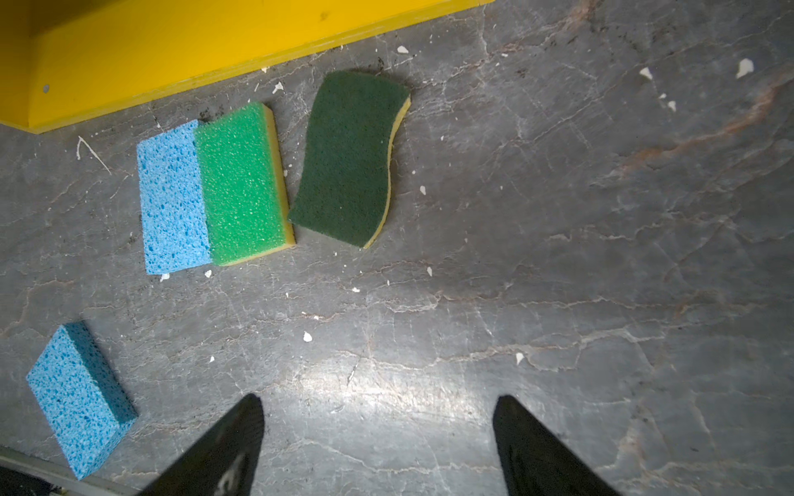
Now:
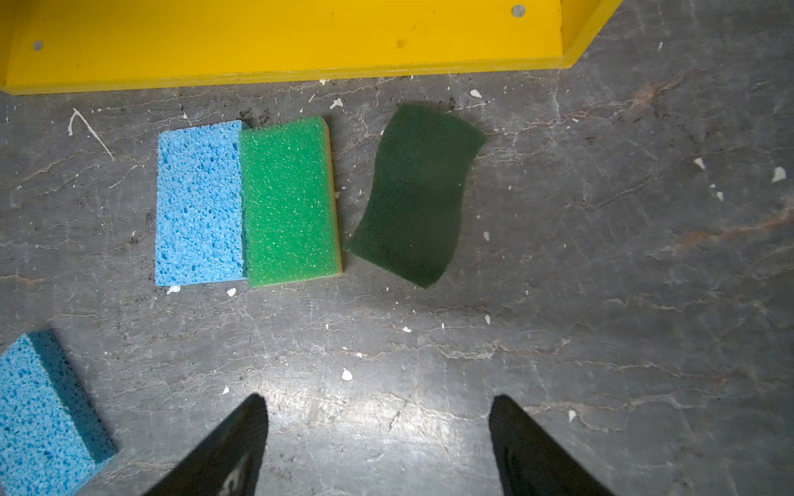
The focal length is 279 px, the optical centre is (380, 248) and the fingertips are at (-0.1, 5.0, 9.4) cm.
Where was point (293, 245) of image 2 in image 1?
[245, 223]
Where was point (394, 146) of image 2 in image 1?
[320, 116]
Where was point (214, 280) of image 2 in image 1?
[191, 265]
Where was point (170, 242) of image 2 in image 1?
[153, 235]
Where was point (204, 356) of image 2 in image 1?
[192, 331]
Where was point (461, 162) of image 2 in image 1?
[381, 120]
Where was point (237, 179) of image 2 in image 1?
[199, 172]
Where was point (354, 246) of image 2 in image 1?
[294, 216]
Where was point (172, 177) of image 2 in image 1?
[150, 179]
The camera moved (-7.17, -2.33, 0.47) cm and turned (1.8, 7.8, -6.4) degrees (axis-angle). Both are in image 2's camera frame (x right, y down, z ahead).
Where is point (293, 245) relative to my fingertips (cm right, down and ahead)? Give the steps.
Same point in image 1: (245, 223)
Lens distortion: small
With the camera's turn undone = (245, 223) rotated by (-1.8, -7.8, 6.4) degrees = (199, 212)
Disparity in x = 199 − 293 = -94 px
Pixels from centre = 199 − 380 = -181 px
Depth = (focal length × move right − pixels from centre × move ahead) ÷ disparity = (279 × (-7.17) − (-181) × 0.47) ÷ (-94) = (-2000.43 − (-85.07)) ÷ (-94) = -1915.36 ÷ (-94) = 20.4 cm
Right of the camera = (x − centre x) × depth ÷ focal length = (293 − 380) × 20.4 ÷ 279 = -6.4 cm
Down from the camera = (y − centre y) × depth ÷ focal length = (245 − 248) × 20.4 ÷ 279 = -0.2 cm
Offset = (right, down, depth) − fingertips = (-6.4, -0.2, 20.4) − (-0.1, 5.0, 9.4) = (-6.3, -5.2, 11.0) cm
Between the fingers? no
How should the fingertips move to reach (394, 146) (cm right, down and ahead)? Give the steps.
Same point in image 1: (320, 116)
Lens distortion: small
With the camera's turn undone = (320, 116) rotated by (-1.8, -7.8, 6.4) degrees = (295, 114)
Disparity in x = 295 − 394 = -99 px
Pixels from centre = 295 − 380 = -85 px
Depth = (focal length × move right − pixels from centre × move ahead) ÷ disparity = (279 × (-7.17) − (-85) × 0.47) ÷ (-99) = (-2000.43 − (-39.95)) ÷ (-99) = -1960.48 ÷ (-99) = 19.8 cm
Right of the camera ≈ 1.0 cm
Down from the camera ≈ -6.8 cm
Offset = (right, down, depth) − fingertips = (1.0, -6.8, 19.8) − (-0.1, 5.0, 9.4) = (1.1, -11.8, 10.4) cm
Between the fingers? no
